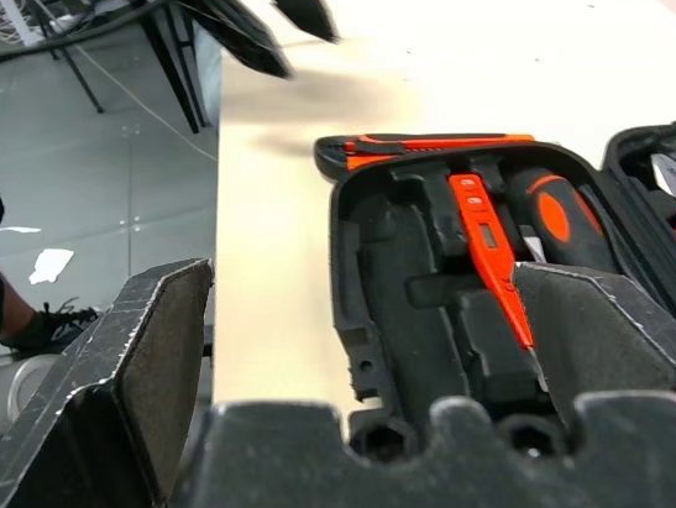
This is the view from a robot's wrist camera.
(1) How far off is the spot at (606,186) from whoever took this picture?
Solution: around 9.8 inches
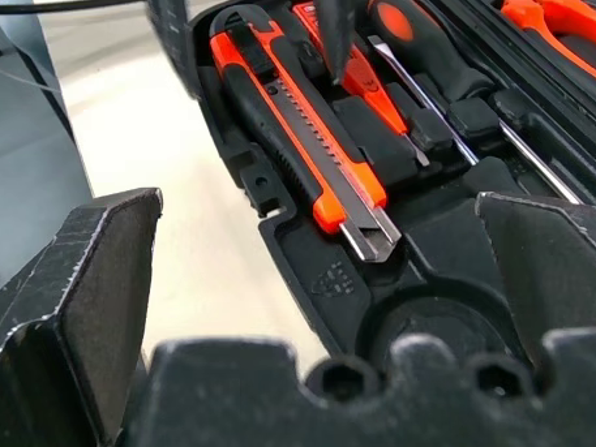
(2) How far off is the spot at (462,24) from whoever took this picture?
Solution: around 10.2 inches
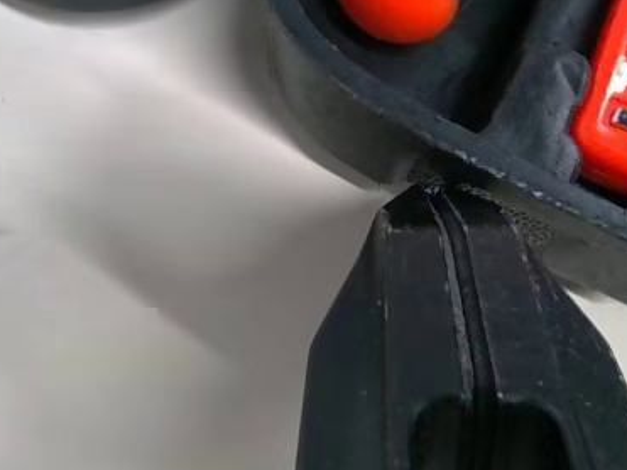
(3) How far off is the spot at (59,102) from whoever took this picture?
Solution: around 4.3 inches
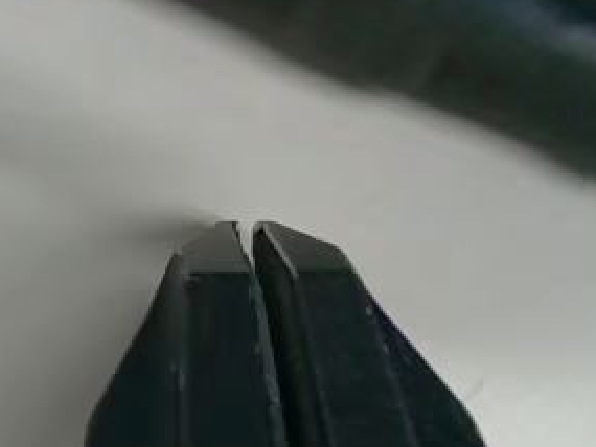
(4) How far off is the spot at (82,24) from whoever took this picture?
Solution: around 4.5 inches
